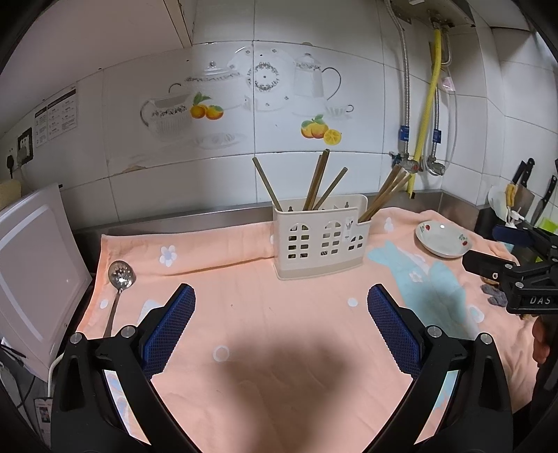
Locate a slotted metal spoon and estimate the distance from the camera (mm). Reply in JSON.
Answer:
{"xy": [118, 283], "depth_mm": 350}

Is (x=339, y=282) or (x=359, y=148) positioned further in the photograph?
(x=359, y=148)

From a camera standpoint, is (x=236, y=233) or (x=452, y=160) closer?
(x=236, y=233)

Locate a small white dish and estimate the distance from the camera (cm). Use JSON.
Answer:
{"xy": [443, 238], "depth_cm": 50.3}

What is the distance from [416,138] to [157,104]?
66.4cm

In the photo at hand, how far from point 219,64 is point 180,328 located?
0.437 meters

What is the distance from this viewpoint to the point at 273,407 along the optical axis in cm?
18.6

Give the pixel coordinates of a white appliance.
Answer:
(31, 268)

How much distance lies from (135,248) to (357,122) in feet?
1.898

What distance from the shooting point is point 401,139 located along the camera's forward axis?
1.534 feet

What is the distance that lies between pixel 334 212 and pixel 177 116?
0.349 m

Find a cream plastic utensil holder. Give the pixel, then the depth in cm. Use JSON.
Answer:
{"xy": [321, 240], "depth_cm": 38.4}

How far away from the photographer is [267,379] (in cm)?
22.3

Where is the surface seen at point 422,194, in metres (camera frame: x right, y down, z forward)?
(0.447, -0.099, 0.567)

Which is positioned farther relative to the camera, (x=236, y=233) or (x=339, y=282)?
(x=236, y=233)

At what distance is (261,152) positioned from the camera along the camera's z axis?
42.4 cm

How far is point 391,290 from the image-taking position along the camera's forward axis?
1.203 ft

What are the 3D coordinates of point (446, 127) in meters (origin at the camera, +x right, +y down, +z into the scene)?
(0.562, -0.334, 0.508)

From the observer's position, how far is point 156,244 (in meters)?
0.403

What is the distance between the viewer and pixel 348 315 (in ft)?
1.054

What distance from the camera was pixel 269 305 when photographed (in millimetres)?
348
